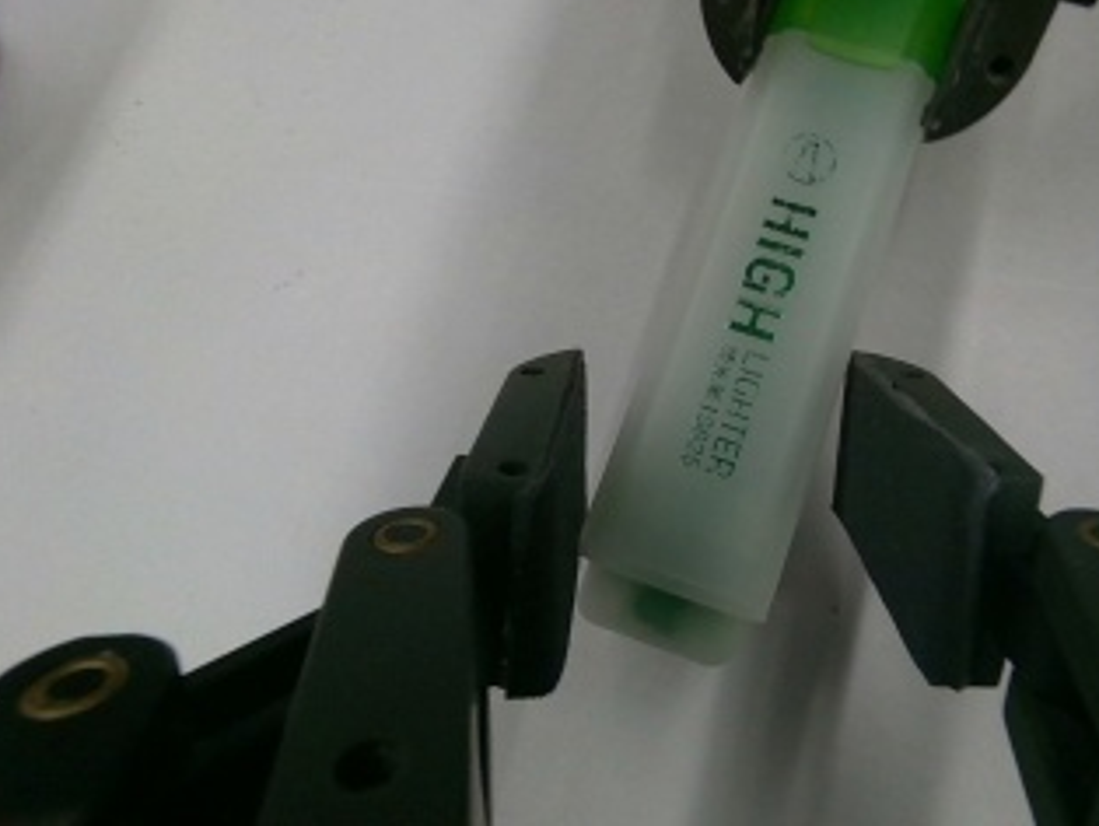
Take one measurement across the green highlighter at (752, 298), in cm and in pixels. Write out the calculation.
Actual span ≈ 2.1 cm
Endpoints: (684, 276), (853, 332)
Apparent span = sqrt((853 - 684)^2 + (332 - 276)^2) = 178 px
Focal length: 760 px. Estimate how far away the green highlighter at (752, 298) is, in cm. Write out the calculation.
Distance from the camera = focal length * actual span / apparent span = 760 * 2.1 / 178 = 9.0 cm
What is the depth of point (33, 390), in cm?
15.5
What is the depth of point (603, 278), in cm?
14.2
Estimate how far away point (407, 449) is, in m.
0.138
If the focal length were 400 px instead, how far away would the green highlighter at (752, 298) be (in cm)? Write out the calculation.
Distance from the camera = focal length * actual span / apparent span = 400 * 2.1 / 178 = 4.7 cm
